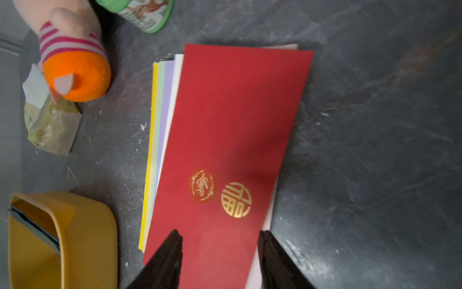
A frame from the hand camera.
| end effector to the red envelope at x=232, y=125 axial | 0.064 meters |
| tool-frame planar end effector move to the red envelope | right: 0.006 meters, up: 0.041 meters |
